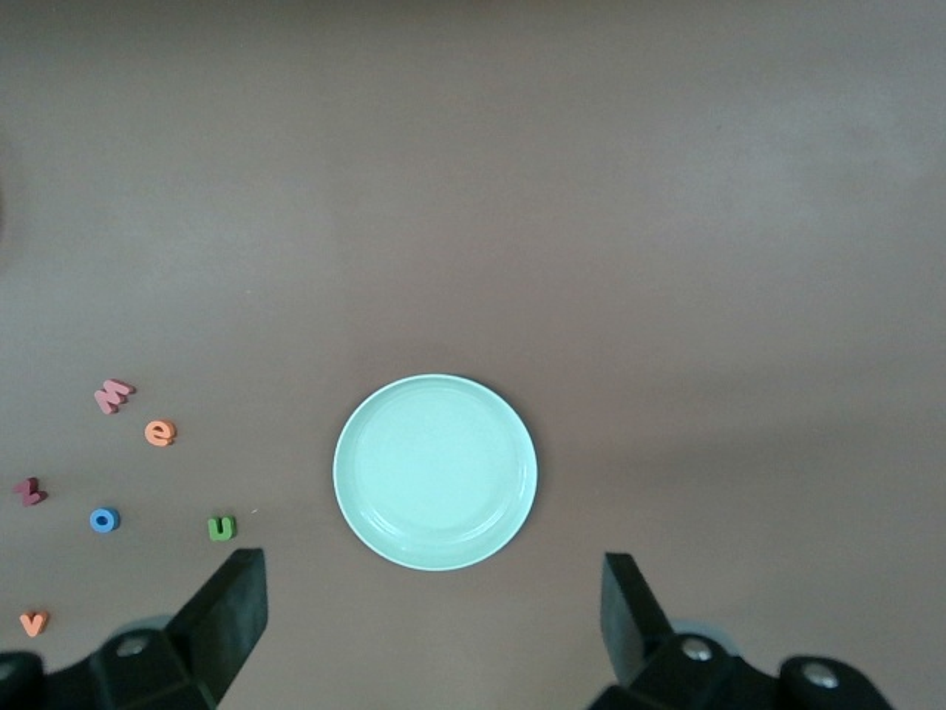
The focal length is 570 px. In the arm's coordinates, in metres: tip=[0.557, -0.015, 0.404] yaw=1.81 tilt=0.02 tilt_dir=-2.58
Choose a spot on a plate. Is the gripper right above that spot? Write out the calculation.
Plate: at (435, 454)
Going straight down, the gripper lands at: (463, 380)
Offset right in the picture ≈ -0.031 m
Offset up in the picture ≈ -0.077 m
Picture right, in the arm's axes = (cos(yaw), sin(yaw)) = (cos(1.81), sin(1.81)) = (-0.237, 0.972)
Picture up, in the arm's axes = (-sin(yaw), cos(yaw)) = (-0.972, -0.237)
Move = offset right * picture right + offset up * picture up = -0.031 * (-0.237, 0.972) + (-0.077) * (-0.972, -0.237) = (0.082, -0.012) m
New position = tip + move = (0.557, -0.015) + (0.082, -0.012) = (0.639, -0.027) m
Length of the move = sqrt(0.082^2 + (-0.012)^2) = 0.083 m
Lined up (within 0.02 m)? 0.083 >= 0.02, so no
